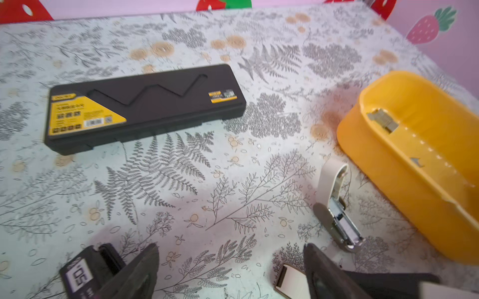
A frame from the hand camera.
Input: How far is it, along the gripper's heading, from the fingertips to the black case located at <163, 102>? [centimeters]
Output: 17.5 cm
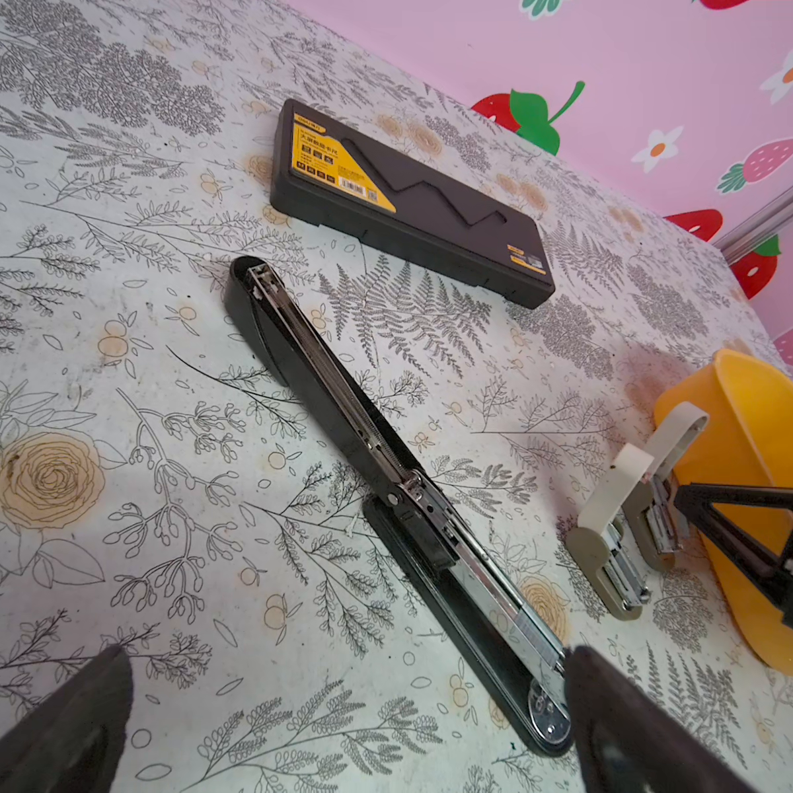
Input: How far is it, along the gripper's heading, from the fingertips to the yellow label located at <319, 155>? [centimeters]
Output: 29.3 cm
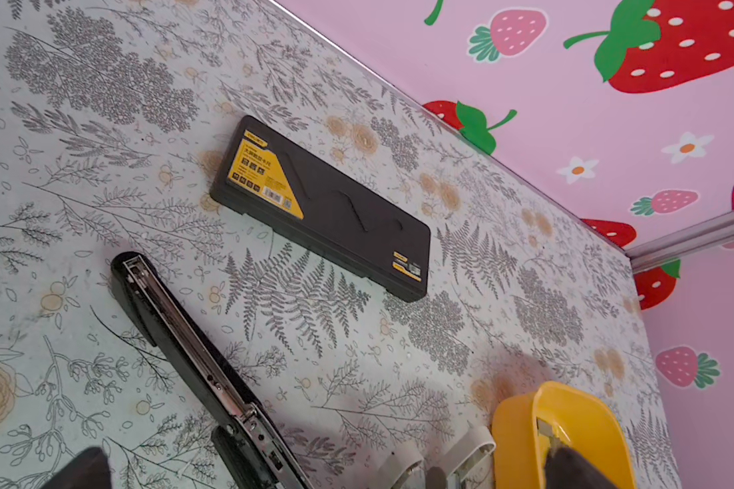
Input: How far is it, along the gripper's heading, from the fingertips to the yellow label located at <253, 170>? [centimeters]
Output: 33.2 cm
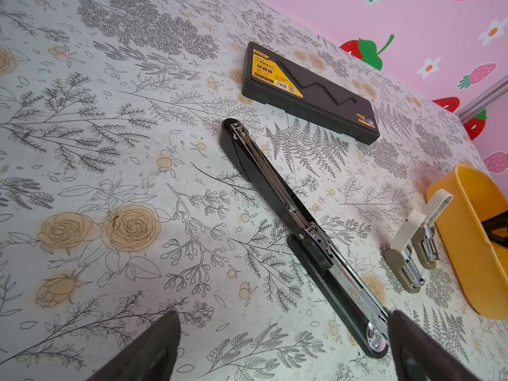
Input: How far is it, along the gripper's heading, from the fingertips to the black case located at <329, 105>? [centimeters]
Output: 31.2 cm
